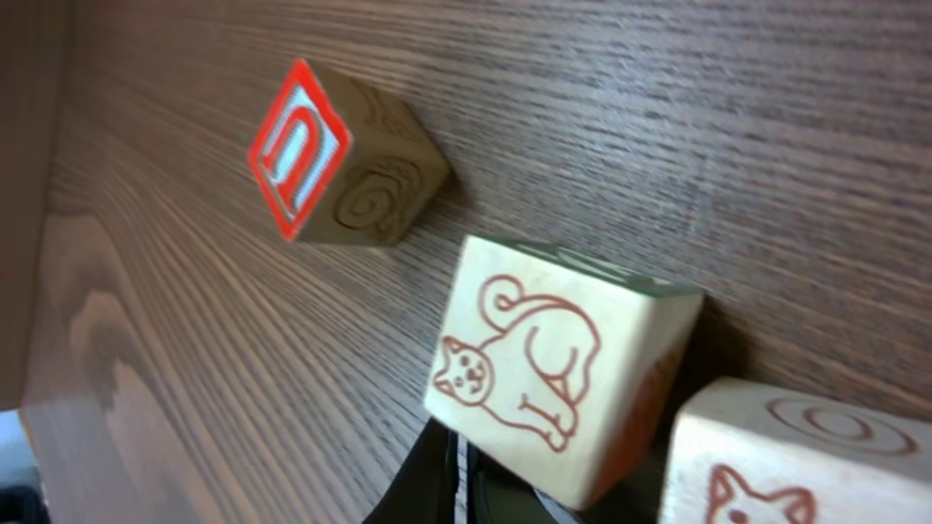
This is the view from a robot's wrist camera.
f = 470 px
### I'd like the distance from the camera to the red-faced cube at (351, 169). Answer in centimetres.
10 cm.

### Before I do anything, I need to know how wide the red-faced cube at (351, 169) is. Answer in centimetres.
4 cm.

